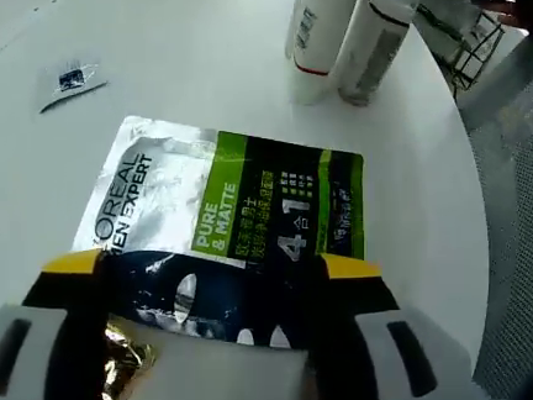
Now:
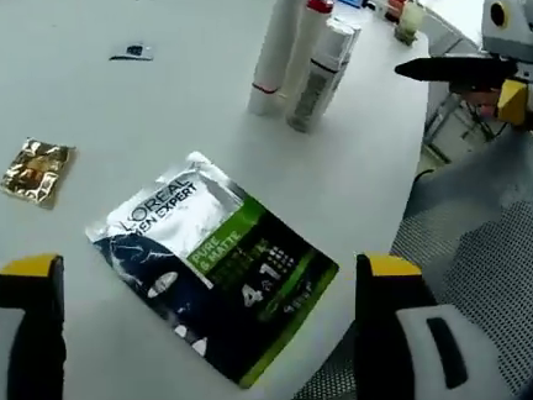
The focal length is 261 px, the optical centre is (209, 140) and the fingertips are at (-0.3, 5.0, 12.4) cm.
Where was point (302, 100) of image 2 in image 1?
[369, 70]
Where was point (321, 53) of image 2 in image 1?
[394, 6]
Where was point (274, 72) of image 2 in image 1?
[331, 43]
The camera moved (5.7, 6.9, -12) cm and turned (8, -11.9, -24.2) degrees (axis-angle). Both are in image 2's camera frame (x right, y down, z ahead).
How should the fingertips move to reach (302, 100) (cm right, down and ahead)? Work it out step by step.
Same point in image 1: (369, 70)
Lens distortion: too large to triangulate
Estimated depth ≈ 25.3 cm
Right of the camera ≈ 9.5 cm
Down from the camera ≈ -4.1 cm
From the fingertips = (right, down, depth) - fingertips = (9.5, -4.1, 25.3) - (-0.3, 5.0, 12.4) = (9.8, -9.1, 12.9) cm
Would the fingertips close on that exact spot? no
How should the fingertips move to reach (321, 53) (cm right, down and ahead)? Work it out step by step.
Same point in image 1: (394, 6)
Lens distortion: too large to triangulate
Estimated depth ≈ 21.5 cm
Right of the camera ≈ 10.3 cm
Down from the camera ≈ -8.0 cm
From the fingertips = (right, down, depth) - fingertips = (10.3, -8.0, 21.5) - (-0.3, 5.0, 12.4) = (10.6, -13.0, 9.1) cm
Would the fingertips close on that exact spot? no
